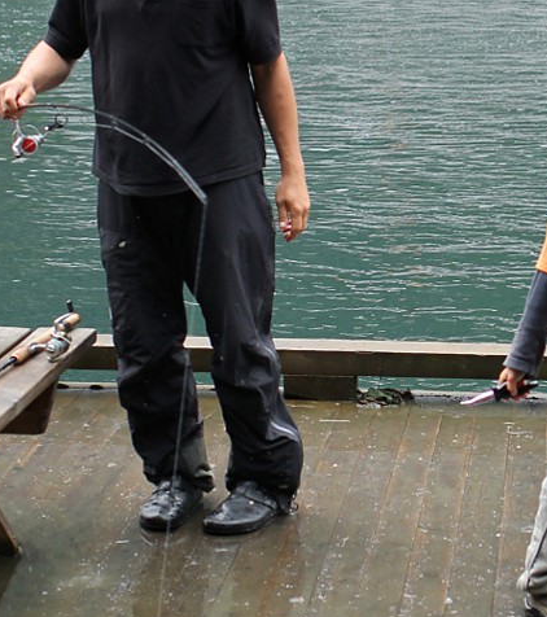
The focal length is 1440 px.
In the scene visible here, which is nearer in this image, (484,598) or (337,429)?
(484,598)

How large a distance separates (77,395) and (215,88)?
185cm

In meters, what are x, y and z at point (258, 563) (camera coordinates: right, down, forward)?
(-0.04, 0.71, 4.04)

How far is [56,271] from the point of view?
37.5ft

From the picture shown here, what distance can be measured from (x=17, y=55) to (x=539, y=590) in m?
20.7

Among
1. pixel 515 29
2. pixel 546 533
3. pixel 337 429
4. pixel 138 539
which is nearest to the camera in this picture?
pixel 546 533

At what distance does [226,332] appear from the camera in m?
4.02

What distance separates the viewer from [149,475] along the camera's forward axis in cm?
435

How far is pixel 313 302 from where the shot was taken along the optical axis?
33.8 feet

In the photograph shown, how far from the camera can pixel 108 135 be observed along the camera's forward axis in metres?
3.94

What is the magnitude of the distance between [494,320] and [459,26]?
16.1 meters

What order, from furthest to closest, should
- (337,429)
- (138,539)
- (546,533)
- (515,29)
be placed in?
(515,29), (337,429), (138,539), (546,533)

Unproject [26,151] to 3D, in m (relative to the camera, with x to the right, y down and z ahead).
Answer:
(-0.65, -0.41, 3.84)

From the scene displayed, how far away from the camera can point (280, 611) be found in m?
3.76

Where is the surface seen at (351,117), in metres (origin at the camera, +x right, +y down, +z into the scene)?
(0.94, -2.28, 17.21)

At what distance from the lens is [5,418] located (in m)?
3.77

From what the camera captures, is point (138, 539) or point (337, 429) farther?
point (337, 429)

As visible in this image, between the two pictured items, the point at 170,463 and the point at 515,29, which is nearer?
the point at 170,463

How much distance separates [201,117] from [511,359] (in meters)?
1.07

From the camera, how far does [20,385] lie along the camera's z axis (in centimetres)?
393

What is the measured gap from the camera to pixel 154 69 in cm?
383

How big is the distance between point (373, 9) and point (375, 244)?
16.2 metres

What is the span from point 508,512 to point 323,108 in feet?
45.2
